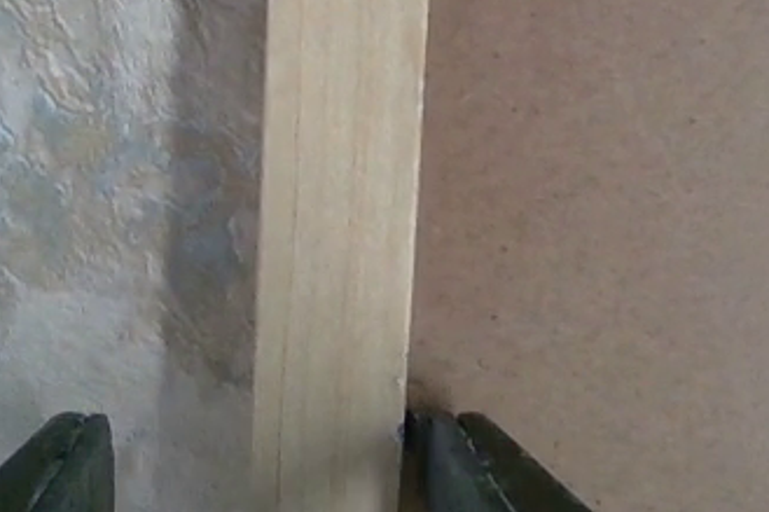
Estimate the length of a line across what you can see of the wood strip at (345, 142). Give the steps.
Actual size ~ 1.5 cm
Edges: (264, 139), (418, 145)
Apparent size = sqrt((418 - 264)**2 + (145 - 139)**2) = 154 px
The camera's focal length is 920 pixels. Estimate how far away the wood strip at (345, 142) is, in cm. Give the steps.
Distance = focal length * actual size / apparent size = 920 * 1.5 / 154 = 9.0 cm
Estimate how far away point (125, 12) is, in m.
0.10
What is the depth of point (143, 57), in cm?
10.3
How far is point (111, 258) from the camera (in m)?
0.10
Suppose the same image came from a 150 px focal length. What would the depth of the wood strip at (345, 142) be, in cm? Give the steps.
Distance = focal length * actual size / apparent size = 150 * 1.5 / 154 = 1.5 cm
